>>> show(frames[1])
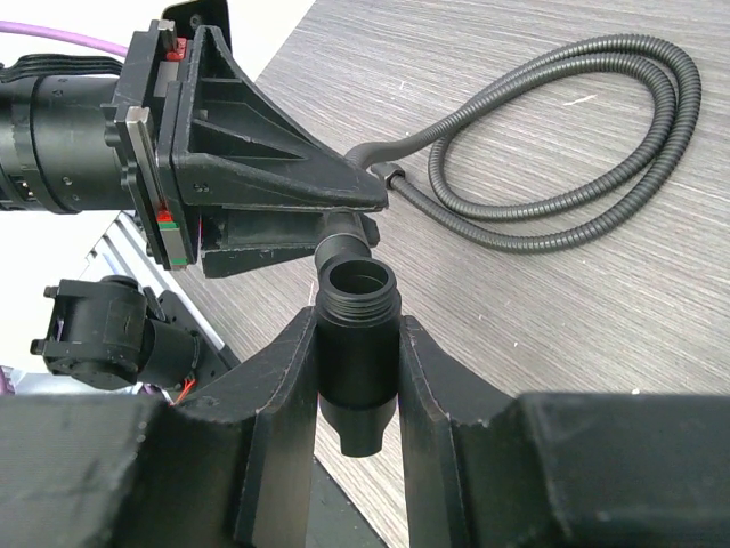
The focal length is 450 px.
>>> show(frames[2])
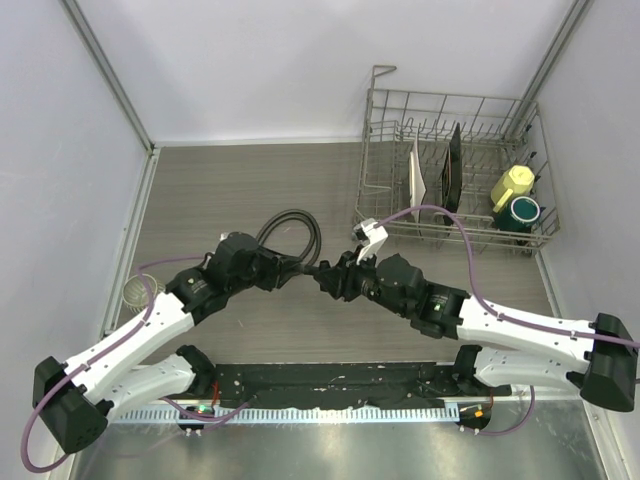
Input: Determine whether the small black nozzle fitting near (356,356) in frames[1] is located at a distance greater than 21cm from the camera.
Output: no
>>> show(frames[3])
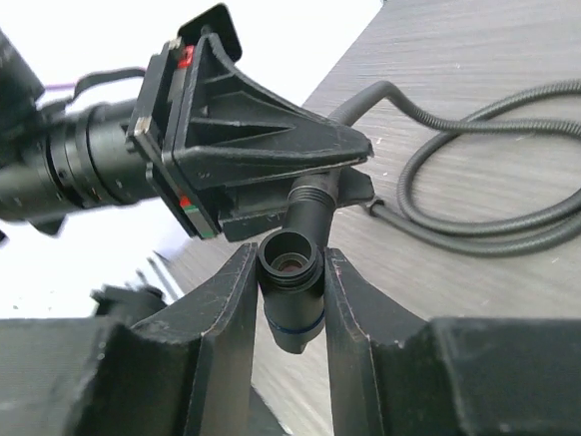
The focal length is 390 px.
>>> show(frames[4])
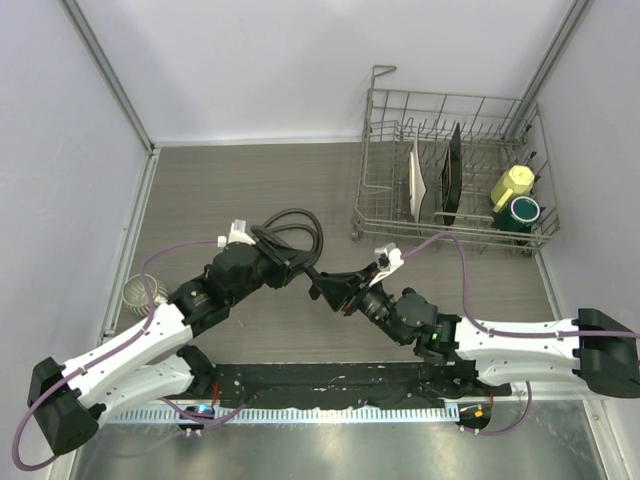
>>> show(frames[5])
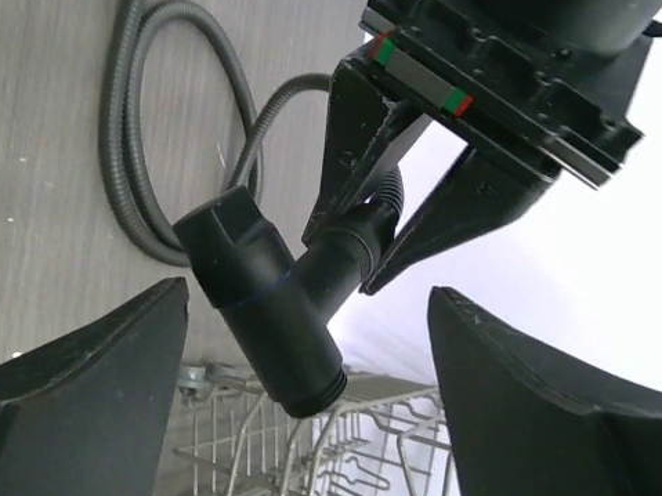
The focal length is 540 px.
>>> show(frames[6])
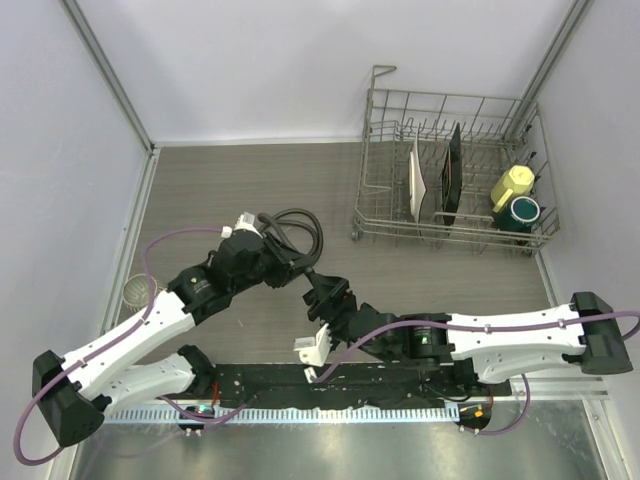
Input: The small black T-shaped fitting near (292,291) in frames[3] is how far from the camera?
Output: 12.7cm
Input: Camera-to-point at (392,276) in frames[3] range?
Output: 38.4cm
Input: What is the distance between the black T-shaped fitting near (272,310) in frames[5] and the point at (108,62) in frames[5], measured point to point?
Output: 27.7cm
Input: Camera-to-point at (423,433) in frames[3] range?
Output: 4.1cm
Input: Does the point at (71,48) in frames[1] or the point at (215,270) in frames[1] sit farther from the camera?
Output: the point at (71,48) in frames[1]
